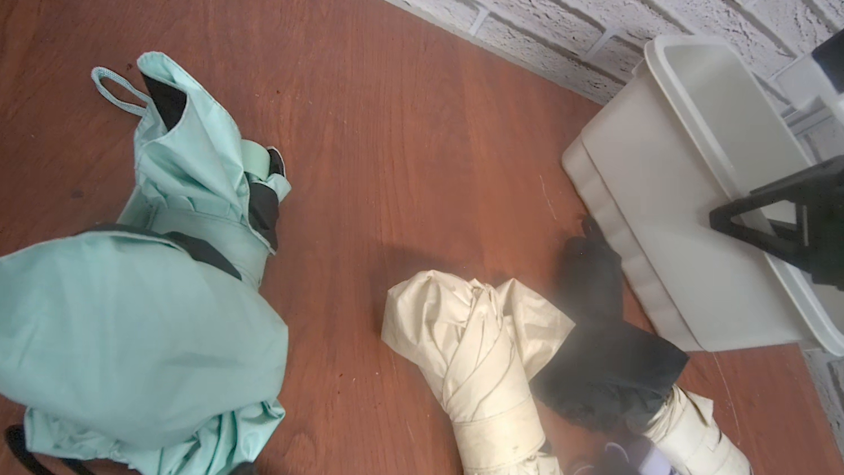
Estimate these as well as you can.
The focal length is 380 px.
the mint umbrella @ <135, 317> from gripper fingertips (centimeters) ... 12
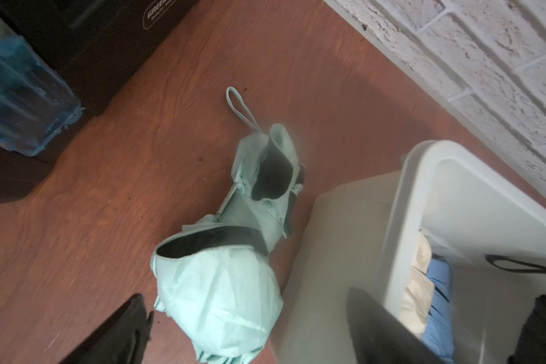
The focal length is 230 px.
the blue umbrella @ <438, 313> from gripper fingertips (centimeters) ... 30
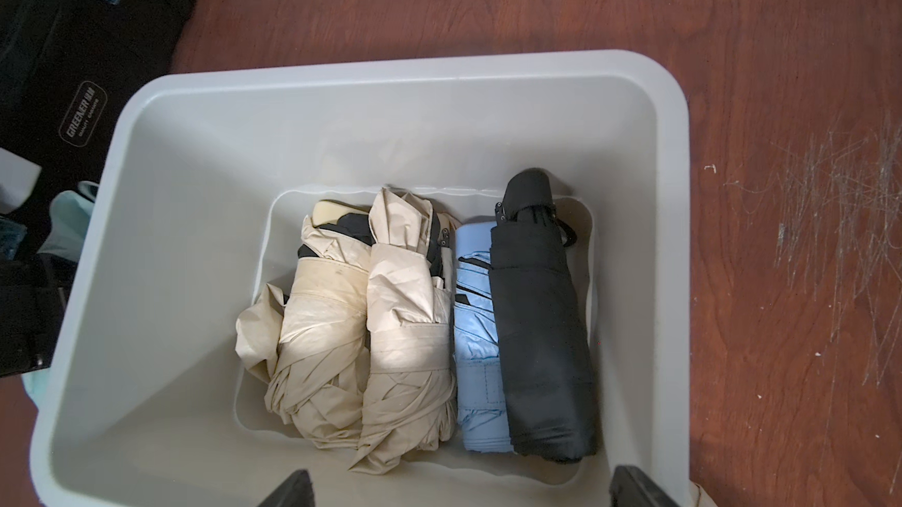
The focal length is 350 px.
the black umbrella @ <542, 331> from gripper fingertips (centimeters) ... 11
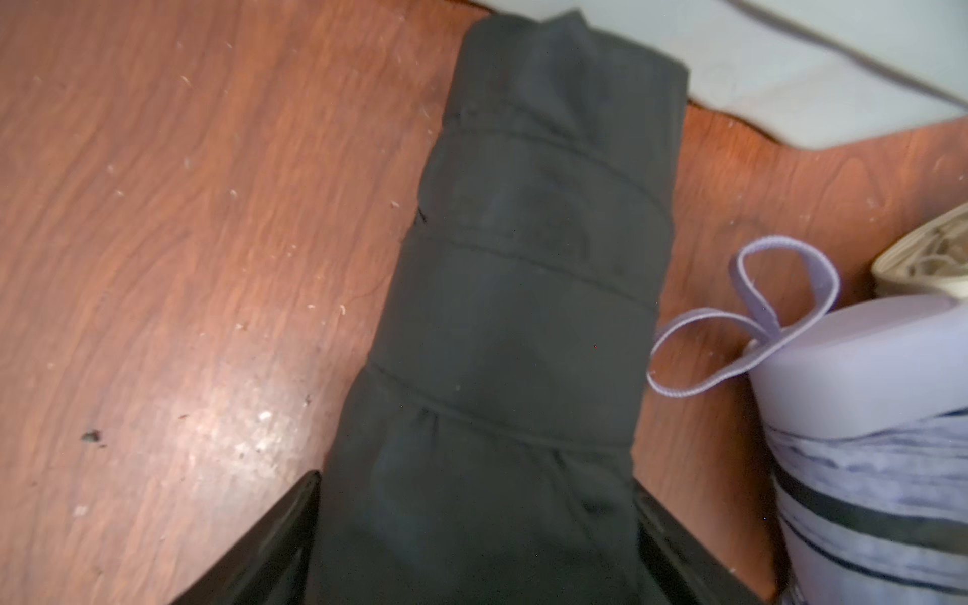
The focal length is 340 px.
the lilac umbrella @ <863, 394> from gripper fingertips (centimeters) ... 11
